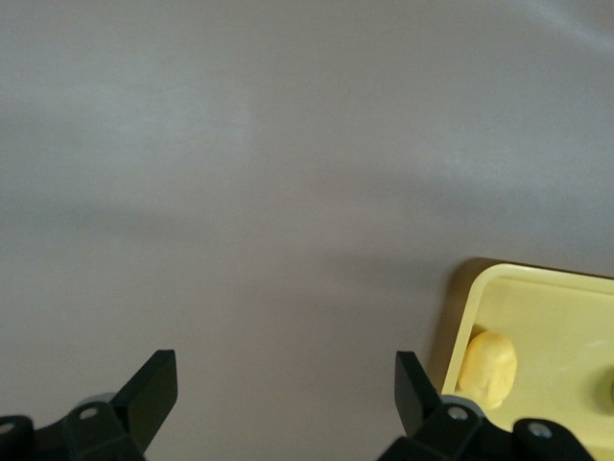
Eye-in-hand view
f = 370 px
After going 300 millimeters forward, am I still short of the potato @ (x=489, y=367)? No
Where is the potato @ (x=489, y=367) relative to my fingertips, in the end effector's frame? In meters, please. right by 0.207, down by 0.104, forward by 0.233
